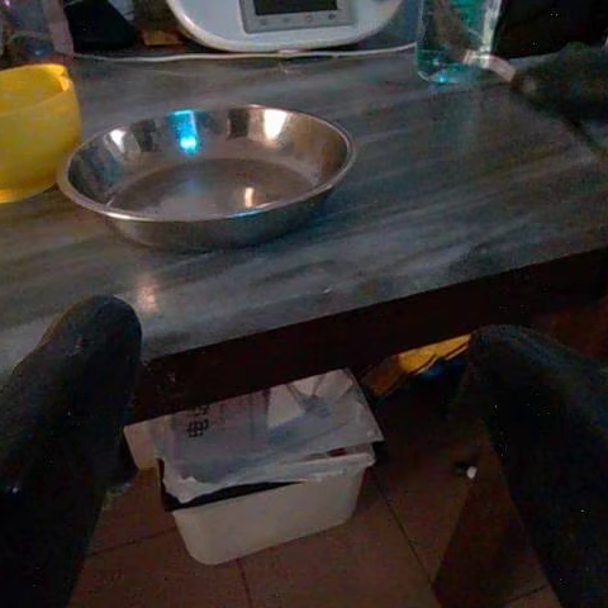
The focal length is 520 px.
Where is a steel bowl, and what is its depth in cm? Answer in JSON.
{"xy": [188, 180], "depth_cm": 31.0}
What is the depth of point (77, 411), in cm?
7.1
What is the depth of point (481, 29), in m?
0.443
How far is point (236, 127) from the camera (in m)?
0.328
